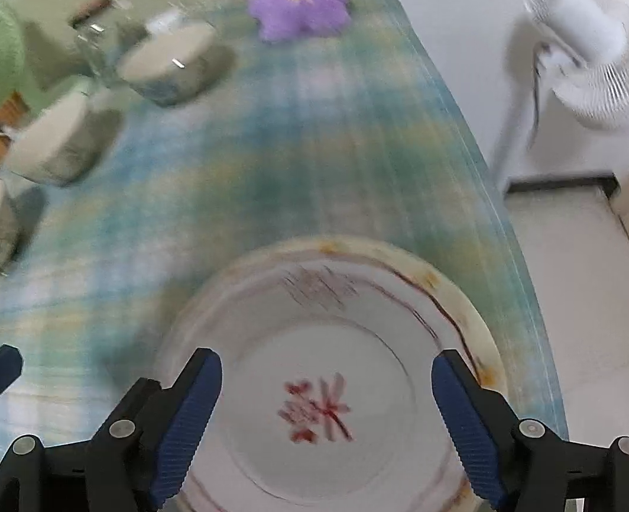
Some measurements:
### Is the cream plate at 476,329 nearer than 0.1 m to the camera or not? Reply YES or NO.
NO

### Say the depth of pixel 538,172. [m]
Depth: 0.978 m.

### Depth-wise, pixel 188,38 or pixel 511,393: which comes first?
Pixel 511,393 is closest.

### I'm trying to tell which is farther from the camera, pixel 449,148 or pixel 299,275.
Pixel 449,148 is farther.

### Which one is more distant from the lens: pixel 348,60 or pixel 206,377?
Looks like pixel 348,60.

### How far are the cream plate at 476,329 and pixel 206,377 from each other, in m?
Straight line: 0.148 m.

